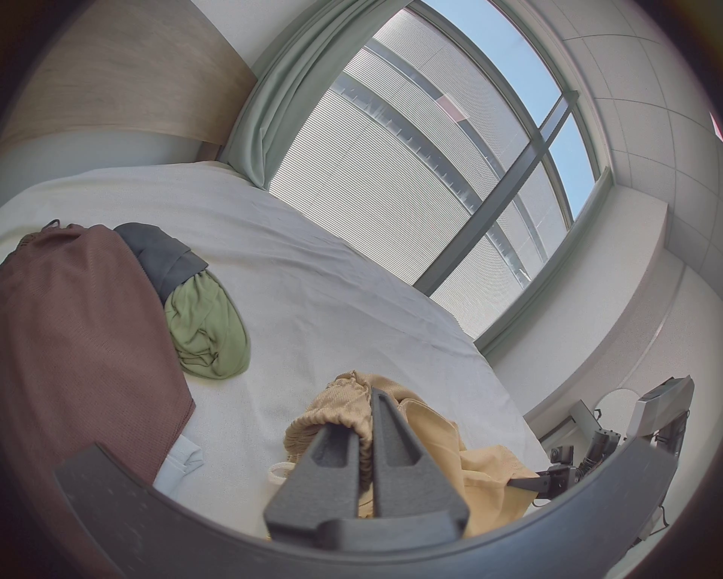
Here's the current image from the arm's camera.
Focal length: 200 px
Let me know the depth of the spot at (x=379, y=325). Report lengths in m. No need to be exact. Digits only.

0.55

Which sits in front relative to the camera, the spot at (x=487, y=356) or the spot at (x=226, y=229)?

spot at (x=226, y=229)

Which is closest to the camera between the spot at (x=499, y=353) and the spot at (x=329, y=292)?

spot at (x=329, y=292)

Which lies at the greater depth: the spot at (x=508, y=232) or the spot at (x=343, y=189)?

spot at (x=508, y=232)

